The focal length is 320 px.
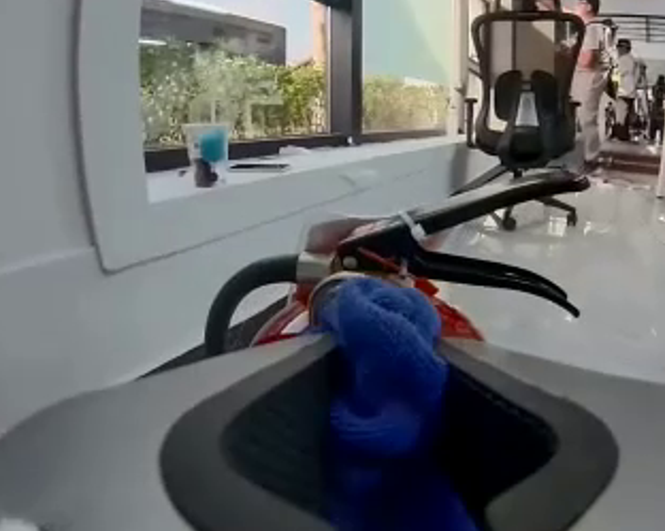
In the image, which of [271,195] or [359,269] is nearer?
[359,269]

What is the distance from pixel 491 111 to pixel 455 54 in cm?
125.3

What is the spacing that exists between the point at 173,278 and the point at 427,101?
200.9cm

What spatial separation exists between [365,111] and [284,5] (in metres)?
0.653

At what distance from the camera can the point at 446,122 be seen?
2.261m

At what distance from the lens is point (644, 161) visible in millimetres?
2481

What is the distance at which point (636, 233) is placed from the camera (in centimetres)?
118.4

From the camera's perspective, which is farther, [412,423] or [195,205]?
[195,205]

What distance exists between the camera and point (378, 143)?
55.93 inches

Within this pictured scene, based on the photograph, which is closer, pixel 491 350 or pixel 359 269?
pixel 491 350

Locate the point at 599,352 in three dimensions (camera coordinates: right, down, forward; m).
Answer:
(0.609, 0.244, 0.623)

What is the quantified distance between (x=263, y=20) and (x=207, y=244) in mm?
838

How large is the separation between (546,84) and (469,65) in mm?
1615

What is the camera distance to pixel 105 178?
42.3 cm

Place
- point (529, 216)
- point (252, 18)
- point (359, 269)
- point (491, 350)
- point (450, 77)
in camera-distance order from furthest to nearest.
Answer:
point (450, 77) > point (529, 216) > point (252, 18) > point (359, 269) > point (491, 350)

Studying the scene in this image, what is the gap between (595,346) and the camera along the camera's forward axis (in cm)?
64.2

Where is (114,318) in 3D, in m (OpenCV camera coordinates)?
(-0.353, 0.101, 0.497)

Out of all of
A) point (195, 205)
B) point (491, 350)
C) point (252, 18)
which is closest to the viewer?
point (491, 350)

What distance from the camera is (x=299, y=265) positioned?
0.520ft

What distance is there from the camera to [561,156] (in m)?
1.226

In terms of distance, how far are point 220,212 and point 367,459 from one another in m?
0.571

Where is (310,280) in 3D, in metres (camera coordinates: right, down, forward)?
(-0.011, 0.007, 0.159)

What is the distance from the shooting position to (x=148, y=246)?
50.7cm
